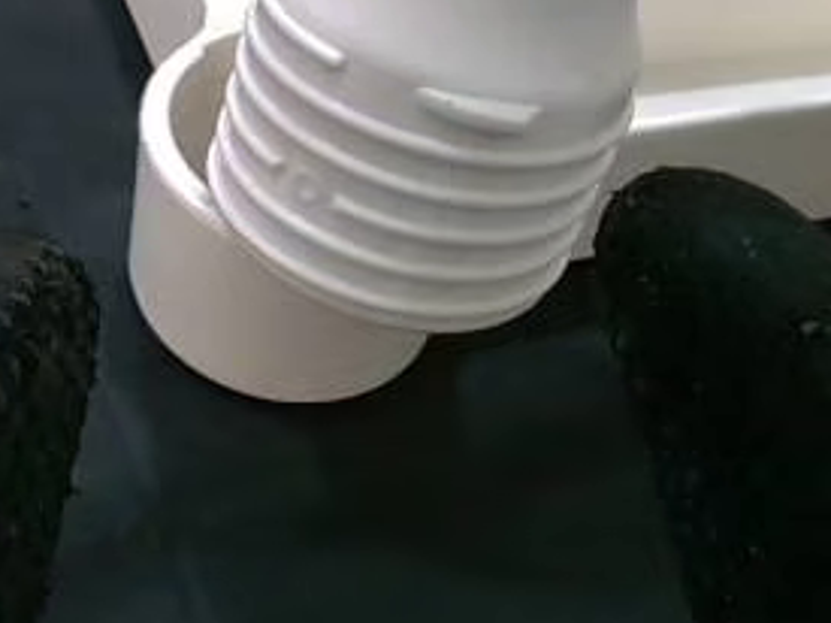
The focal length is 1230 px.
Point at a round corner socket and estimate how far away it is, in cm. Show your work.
Pixel: (219, 309)
Endpoints: (142, 101), (333, 402)
Size in pixels = sqrt((333 - 142)^2 + (402 - 101)^2) = 356 px
Real size ≈ 5.1 cm
Distance = focal length * real size / size in pixels = 1230 * 5.1 / 356 = 17.6 cm
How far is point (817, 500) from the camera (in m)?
0.070
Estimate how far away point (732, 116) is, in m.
0.185
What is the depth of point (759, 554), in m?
0.075
